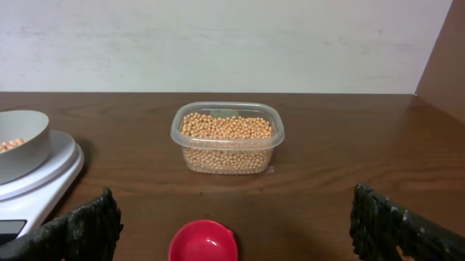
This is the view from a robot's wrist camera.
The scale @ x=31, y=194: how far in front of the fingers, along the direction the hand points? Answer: Depth-wise, along the approach, the scale @ x=31, y=194 lies in front of the fingers by 5.8 inches.
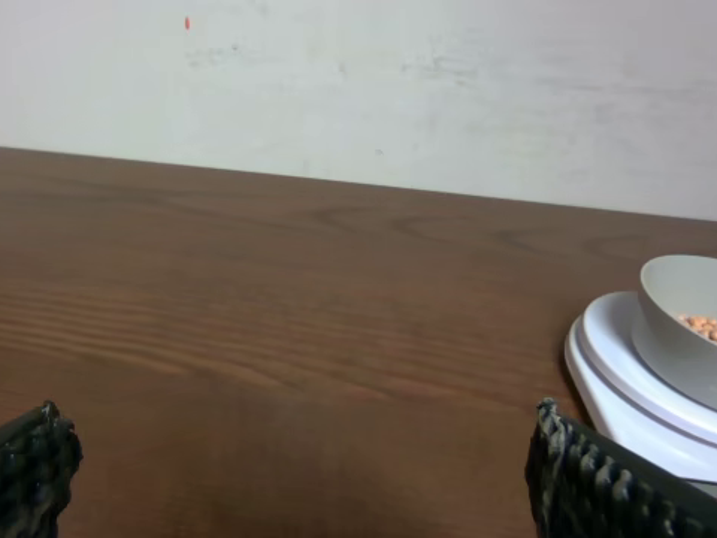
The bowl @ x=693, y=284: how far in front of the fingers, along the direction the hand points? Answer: Depth-wise, along the approach, the bowl @ x=693, y=284 lies in front of the fingers by 8.6 inches.
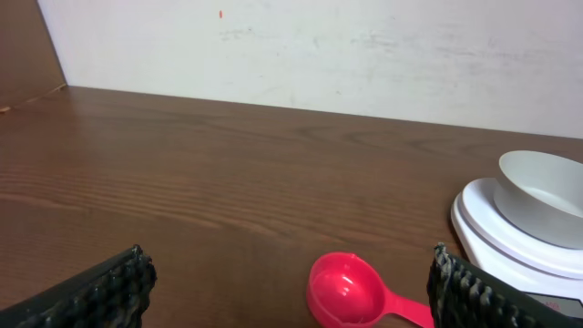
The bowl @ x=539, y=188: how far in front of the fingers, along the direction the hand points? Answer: Depth-wise, along the approach, the bowl @ x=539, y=188 lies in front of the fingers by 8.3 inches.
